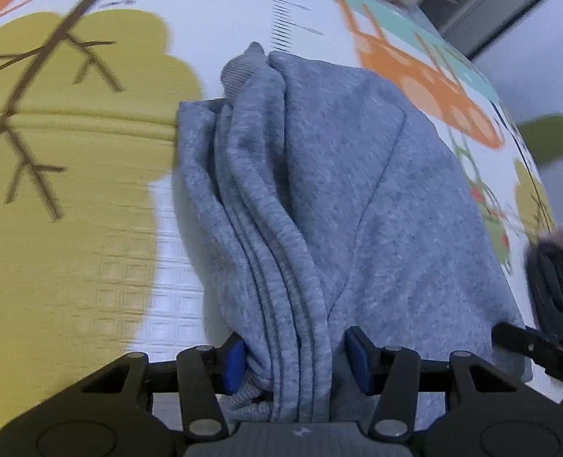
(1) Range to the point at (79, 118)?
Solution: 197 mm
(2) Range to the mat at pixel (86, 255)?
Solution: 165 mm
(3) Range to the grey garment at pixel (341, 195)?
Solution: 159 mm
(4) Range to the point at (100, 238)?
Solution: 172 mm
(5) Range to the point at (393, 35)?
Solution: 520 mm
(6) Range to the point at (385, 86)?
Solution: 219 mm
